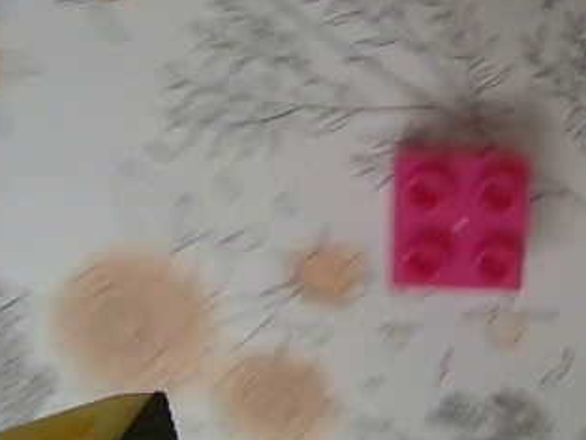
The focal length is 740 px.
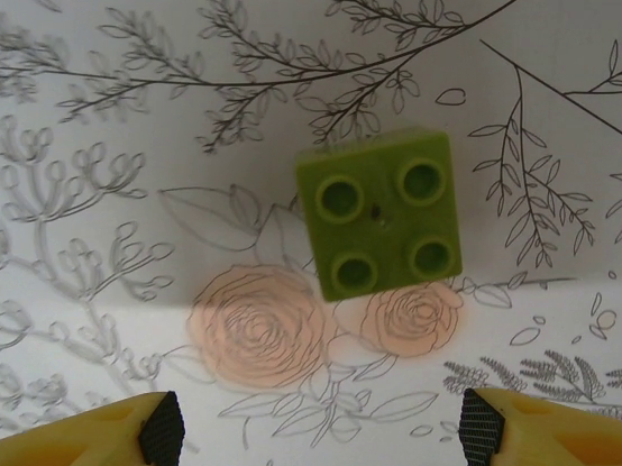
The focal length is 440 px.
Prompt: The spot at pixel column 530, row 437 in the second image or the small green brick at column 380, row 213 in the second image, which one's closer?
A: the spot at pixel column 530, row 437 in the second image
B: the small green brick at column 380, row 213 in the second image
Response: A

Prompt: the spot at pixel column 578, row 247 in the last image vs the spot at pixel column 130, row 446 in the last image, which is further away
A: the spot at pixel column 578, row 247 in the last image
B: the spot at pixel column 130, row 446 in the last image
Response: A

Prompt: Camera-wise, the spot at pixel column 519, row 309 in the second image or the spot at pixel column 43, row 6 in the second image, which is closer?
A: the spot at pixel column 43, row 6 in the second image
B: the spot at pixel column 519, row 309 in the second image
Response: A

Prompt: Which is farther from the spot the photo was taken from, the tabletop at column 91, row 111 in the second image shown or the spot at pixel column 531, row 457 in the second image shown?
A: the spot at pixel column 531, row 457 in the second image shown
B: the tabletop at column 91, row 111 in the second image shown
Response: B

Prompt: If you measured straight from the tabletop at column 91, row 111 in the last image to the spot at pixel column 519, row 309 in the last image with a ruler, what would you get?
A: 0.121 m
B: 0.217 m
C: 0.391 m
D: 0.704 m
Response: A

